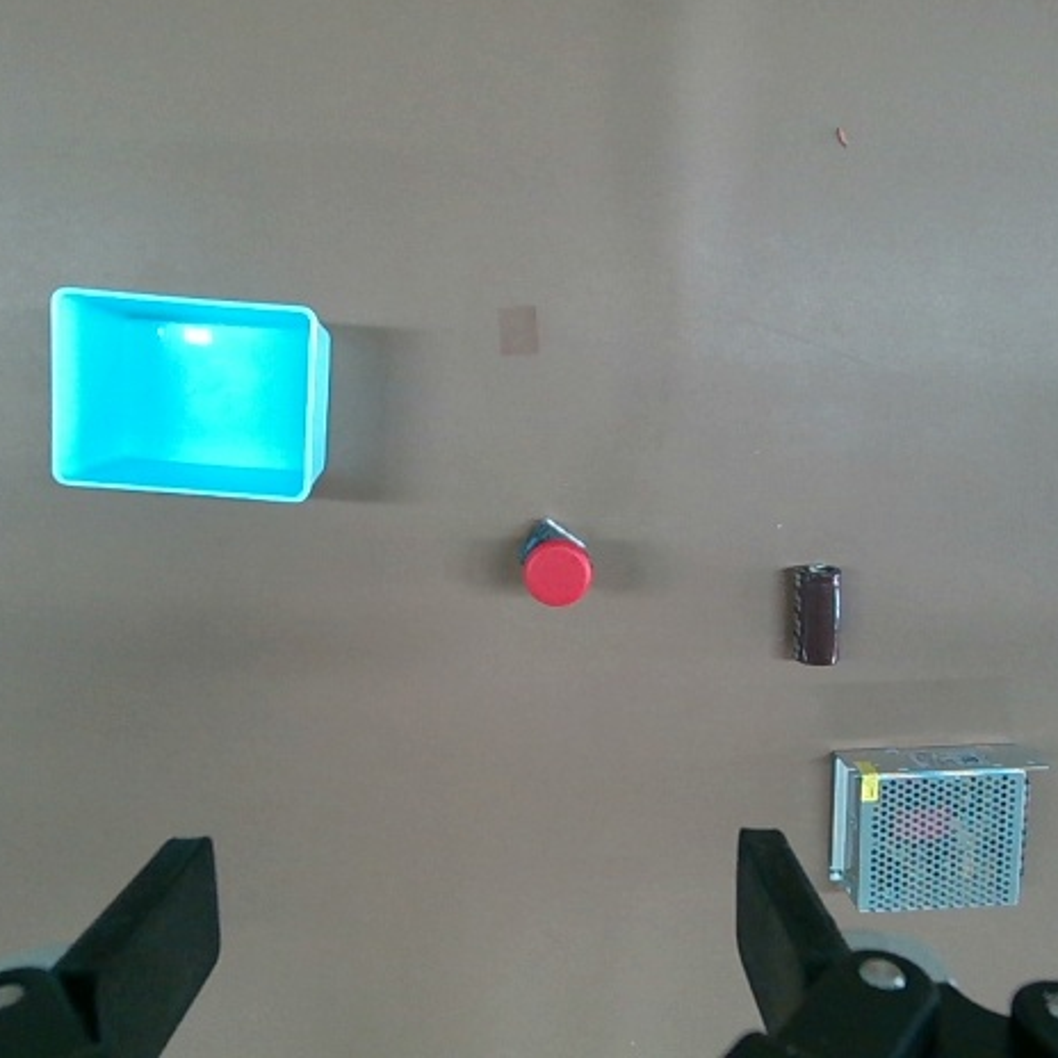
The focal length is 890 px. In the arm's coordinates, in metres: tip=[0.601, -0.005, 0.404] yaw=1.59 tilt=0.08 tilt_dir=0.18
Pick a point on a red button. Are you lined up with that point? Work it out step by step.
Red button: pixel (555, 573)
Spot straight below the gripper: (514, 511)
Error right in the image ≈ 0.024 m
Error up in the image ≈ -0.023 m
Image right, in the arm's axes = (cos(yaw), sin(yaw)) = (cos(1.59), sin(1.59)) = (-0.019, 1.000)
Image up, in the arm's axes = (-sin(yaw), cos(yaw)) = (-1.000, -0.019)
Move = error right * image right + error up * image up = 0.024 * (-0.019, 1.000) + (-0.023) * (-1.000, -0.019) = (0.023, 0.024) m
Goal = tip + move = (0.601, -0.005) + (0.023, 0.024) = (0.624, 0.019) m
Distance to move = sqrt(0.023^2 + 0.024^2) = 0.033 m
Lined up (within 0.02 m)? 0.033 >= 0.02, so no
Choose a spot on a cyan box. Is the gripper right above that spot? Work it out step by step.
Cyan box: pixel (315, 409)
Spot straight below the gripper: (514, 511)
Error right in the image ≈ -0.113 m
Error up in the image ≈ 0.070 m
Image right, in the arm's axes = (cos(yaw), sin(yaw)) = (cos(1.59), sin(1.59)) = (-0.019, 1.000)
Image up, in the arm's axes = (-sin(yaw), cos(yaw)) = (-1.000, -0.019)
Move = error right * image right + error up * image up = -0.113 * (-0.019, 1.000) + 0.070 * (-1.000, -0.019) = (-0.068, -0.114) m
Goal = tip + move = (0.601, -0.005) + (-0.068, -0.114) = (0.533, -0.119) m
Distance to move = sqrt((-0.068)^2 + (-0.114)^2) = 0.133 m
Lined up (within 0.02 m)? 0.133 >= 0.02, so no
